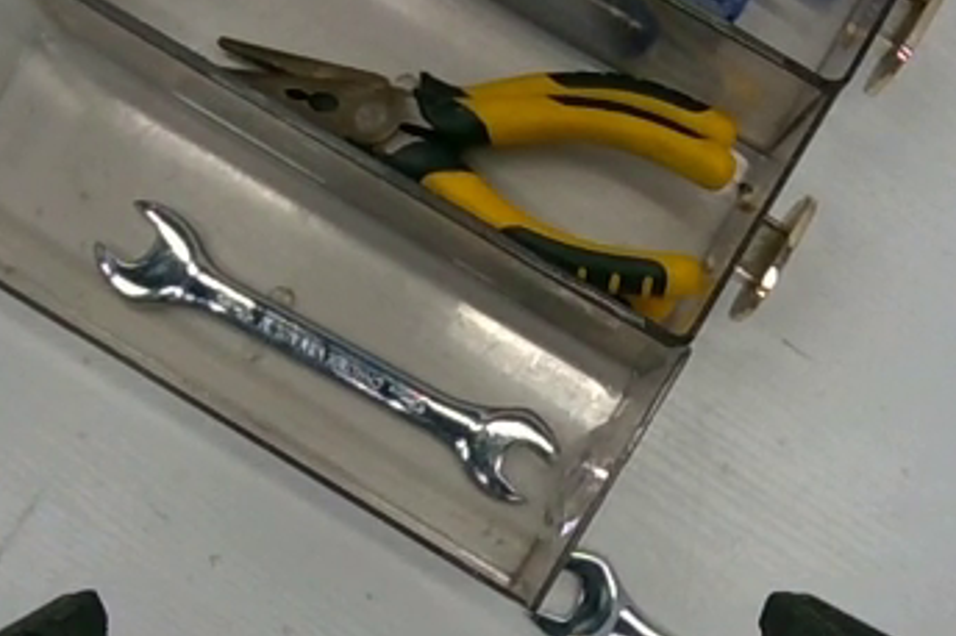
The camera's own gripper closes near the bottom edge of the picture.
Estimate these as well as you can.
* **required lateral move for the yellow-and-black-handled pliers at pixel 571,126:** Right.
* **the yellow-and-black-handled pliers at pixel 571,126 distance to camera:** 320 millimeters.
